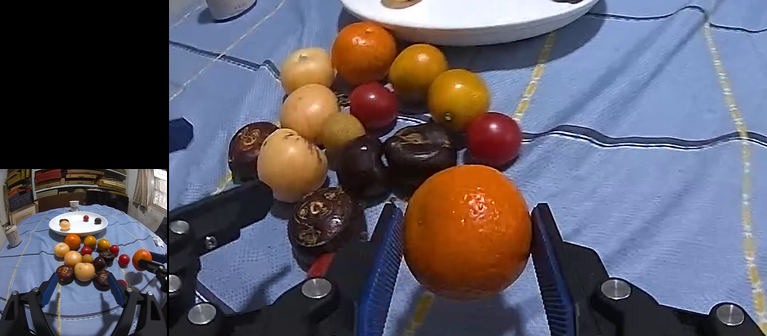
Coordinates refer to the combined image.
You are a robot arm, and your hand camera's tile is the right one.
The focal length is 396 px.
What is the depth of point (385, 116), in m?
0.24
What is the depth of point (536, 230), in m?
0.11
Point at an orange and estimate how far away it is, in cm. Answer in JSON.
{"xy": [467, 231], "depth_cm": 10.7}
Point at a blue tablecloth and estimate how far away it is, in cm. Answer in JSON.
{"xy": [690, 179], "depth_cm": 19.6}
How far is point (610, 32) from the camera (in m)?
0.32
